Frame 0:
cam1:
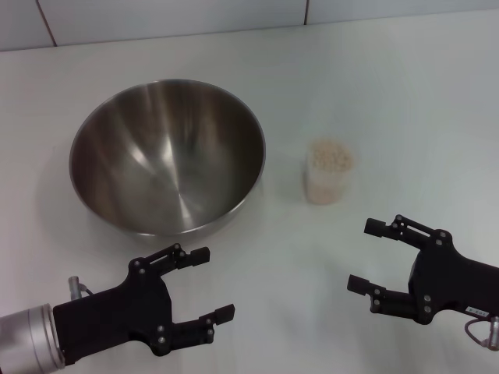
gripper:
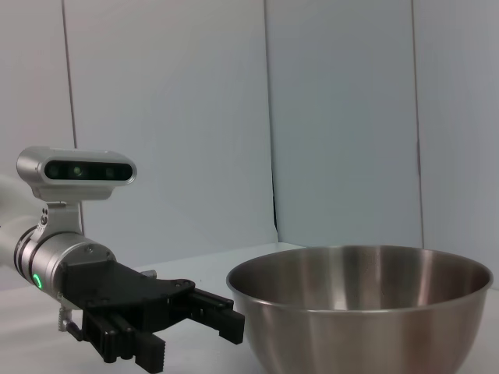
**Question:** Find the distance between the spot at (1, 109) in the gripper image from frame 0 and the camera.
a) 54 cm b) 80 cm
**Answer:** b

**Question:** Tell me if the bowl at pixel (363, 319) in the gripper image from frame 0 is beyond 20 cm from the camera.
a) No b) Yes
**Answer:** b

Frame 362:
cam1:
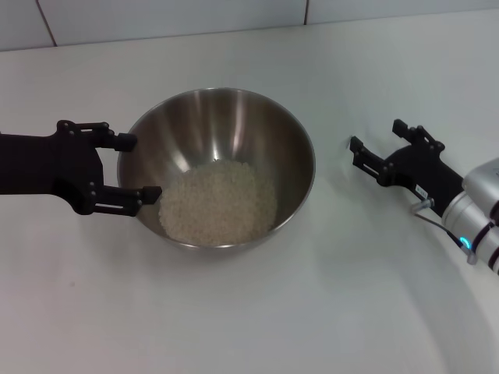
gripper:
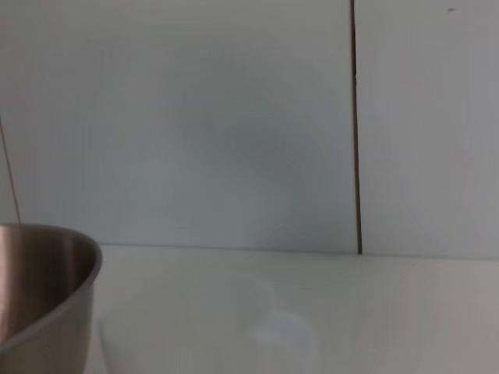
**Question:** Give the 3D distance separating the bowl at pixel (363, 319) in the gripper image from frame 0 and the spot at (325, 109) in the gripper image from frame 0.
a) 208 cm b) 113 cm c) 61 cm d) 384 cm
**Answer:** c

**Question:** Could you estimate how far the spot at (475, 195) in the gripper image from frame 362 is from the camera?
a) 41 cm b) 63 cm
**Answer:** a

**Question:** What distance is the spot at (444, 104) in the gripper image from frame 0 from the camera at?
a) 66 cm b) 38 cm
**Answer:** a

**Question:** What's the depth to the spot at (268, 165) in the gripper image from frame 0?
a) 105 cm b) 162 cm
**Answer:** a

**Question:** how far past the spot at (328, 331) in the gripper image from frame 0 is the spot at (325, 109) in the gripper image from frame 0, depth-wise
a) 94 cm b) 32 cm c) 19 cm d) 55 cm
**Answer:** d

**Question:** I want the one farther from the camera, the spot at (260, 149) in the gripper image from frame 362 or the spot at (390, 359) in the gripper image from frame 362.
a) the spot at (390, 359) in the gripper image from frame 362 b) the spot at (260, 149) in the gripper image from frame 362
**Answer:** b

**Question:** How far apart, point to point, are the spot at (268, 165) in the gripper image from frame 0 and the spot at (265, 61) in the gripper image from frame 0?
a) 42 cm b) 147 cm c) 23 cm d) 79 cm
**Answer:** c

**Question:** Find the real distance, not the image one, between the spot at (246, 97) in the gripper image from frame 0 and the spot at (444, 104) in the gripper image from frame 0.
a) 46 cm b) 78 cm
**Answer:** a

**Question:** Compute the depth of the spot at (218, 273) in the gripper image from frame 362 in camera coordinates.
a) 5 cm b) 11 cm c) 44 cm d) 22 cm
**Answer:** c

